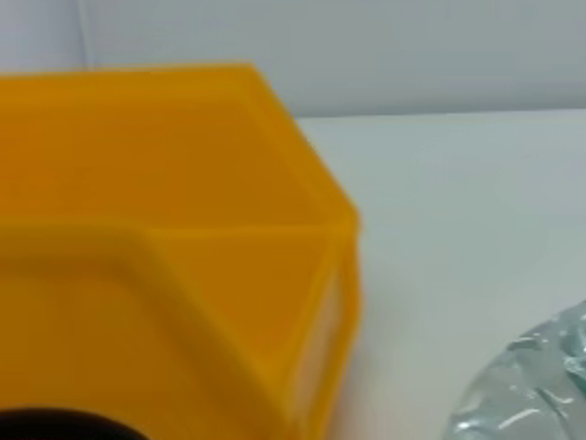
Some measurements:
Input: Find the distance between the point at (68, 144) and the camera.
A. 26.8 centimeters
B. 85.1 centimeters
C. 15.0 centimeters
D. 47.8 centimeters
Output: D
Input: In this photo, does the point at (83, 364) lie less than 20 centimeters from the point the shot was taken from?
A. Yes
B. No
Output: B
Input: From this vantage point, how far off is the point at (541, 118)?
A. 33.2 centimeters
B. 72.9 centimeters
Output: B
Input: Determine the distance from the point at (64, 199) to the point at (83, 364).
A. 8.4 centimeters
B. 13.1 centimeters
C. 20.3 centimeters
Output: B
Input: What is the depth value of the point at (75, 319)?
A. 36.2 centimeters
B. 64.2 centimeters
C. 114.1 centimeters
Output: A
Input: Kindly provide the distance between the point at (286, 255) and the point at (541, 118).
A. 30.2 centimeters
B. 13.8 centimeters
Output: A
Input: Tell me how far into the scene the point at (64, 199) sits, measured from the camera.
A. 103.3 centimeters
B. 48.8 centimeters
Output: B
